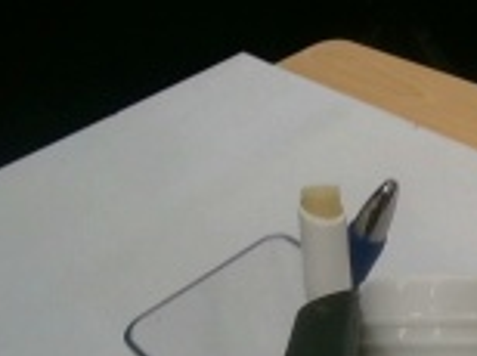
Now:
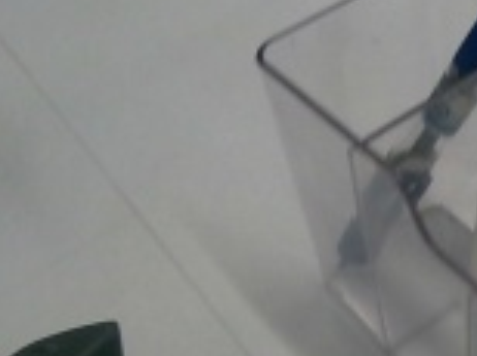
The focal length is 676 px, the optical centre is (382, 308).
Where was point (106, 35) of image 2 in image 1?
[16, 267]
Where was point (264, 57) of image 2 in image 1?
[131, 336]
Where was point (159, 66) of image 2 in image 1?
[65, 295]
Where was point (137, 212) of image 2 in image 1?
out of view
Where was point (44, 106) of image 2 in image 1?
out of view
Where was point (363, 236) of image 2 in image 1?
out of view
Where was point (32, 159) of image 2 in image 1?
out of view
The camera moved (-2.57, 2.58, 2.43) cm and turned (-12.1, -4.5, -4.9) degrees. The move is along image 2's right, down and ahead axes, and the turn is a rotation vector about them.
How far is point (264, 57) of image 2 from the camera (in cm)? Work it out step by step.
In image 1: (131, 336)
Lens distortion: small
With the camera's turn undone = (131, 336) rotated by (12.1, 4.5, 4.9) degrees = (191, 174)
Shift in y = 174 - 57 = 117 px
Pixels from centre = 174 - 308 = -134 px
Depth = (focal length · move down - pixels from centre · move ahead) / shift = (676 · 2.58 - (-134) · 2.43) / 117 = (1744.08 - (-325.62)) / 117 = 2069.7 / 117 = 17.7 cm
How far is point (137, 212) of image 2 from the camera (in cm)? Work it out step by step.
In image 1: out of view, so can't triangulate
Depth ≈ 28.8 cm
